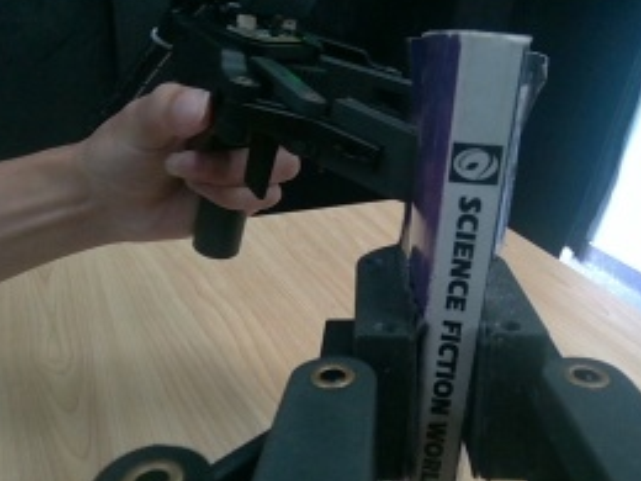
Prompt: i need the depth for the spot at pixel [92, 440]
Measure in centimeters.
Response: 32.7

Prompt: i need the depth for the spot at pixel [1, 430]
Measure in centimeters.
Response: 32.9

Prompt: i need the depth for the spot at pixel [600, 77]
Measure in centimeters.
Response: 132.4

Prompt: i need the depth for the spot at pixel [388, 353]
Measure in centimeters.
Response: 7.4

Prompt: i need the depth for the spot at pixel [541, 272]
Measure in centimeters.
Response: 56.0

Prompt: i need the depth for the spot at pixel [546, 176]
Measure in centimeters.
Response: 148.5

